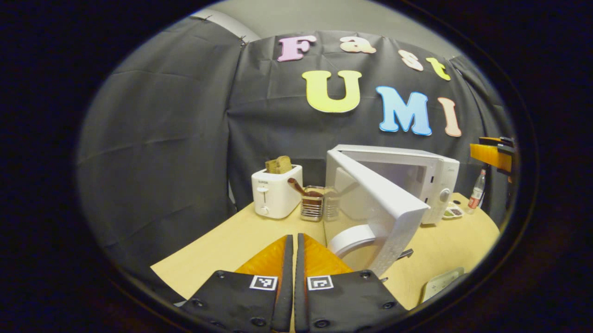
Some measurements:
Prompt: Depth reading at the wooden table at x=222, y=249?
Response: I'd estimate 32.2 cm.

Prompt: Measured from the camera, is the spot at pixel x=200, y=141 farther than the toaster at x=277, y=191?
Response: yep

Prompt: depth check: the spot at pixel x=223, y=109 beyond the spot at pixel x=398, y=160?
Response: yep

Prompt: What's the as-the-crow-flies distance from the wooden table at x=222, y=249 to the toaster at x=277, y=191?
Response: 27.8 cm

Prompt: Let me know the depth of the spot at pixel x=375, y=106.
Response: The camera is 68.4 cm from the spot at pixel x=375, y=106.

Prompt: Camera-to-spot at pixel x=377, y=90 range?
Response: 65.0 cm from the camera.

